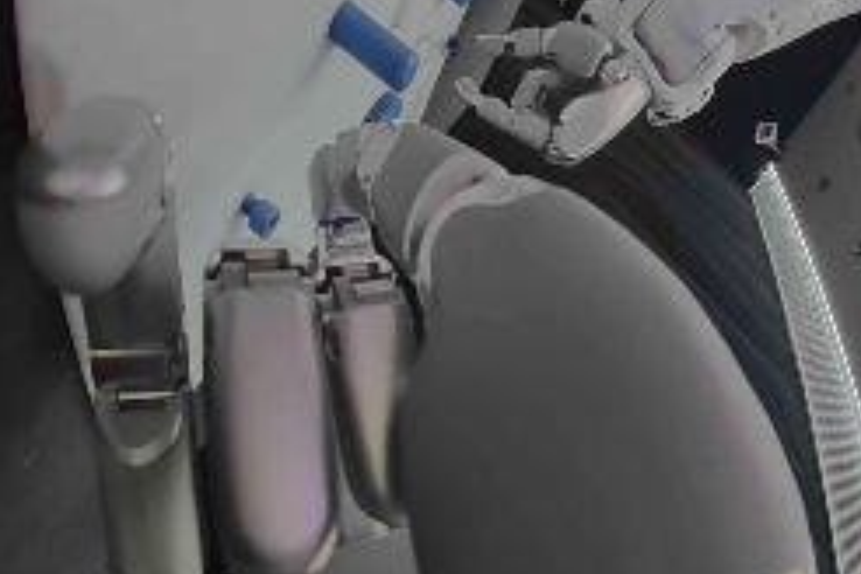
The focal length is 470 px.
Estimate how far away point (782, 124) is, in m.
2.916
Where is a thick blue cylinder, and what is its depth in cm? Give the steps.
Position in the image: (351, 29)
Edge pixels: (333, 14), (412, 78)
Apparent size = √((412 − 333)² + (78 − 14)²) = 102 px
True size ≈ 4.0 cm
Distance from the camera = focal length × true size / apparent size = 470 × 4.0 / 102 = 18.4 cm
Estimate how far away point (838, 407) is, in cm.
159.9
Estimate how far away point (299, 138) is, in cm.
22.7
